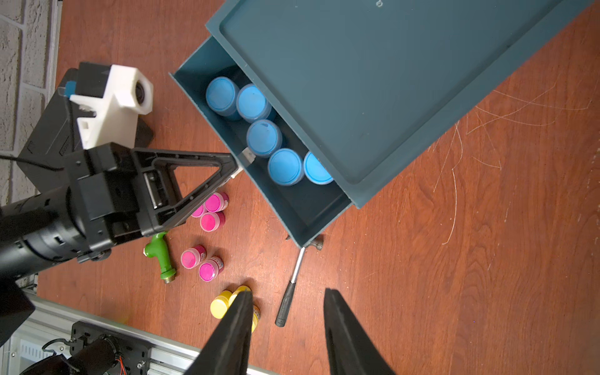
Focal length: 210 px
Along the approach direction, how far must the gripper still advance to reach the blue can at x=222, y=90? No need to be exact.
17 centimetres

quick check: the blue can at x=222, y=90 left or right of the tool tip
Left

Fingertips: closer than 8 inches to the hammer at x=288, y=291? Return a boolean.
False

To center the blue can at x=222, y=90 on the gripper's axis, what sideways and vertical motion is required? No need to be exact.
7 centimetres to the left, then 7 centimetres up

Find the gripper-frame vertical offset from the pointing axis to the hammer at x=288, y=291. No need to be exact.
24 centimetres down

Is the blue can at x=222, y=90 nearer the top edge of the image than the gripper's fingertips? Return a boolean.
True

